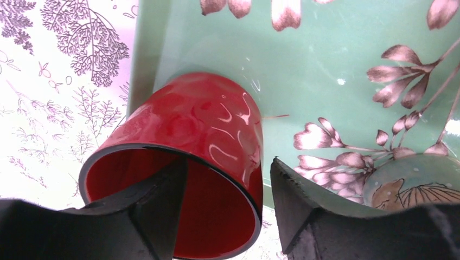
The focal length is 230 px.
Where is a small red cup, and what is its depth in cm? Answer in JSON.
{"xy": [197, 120], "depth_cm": 10.9}
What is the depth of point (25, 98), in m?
0.198
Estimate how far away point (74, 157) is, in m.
0.235
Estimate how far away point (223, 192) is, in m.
0.160
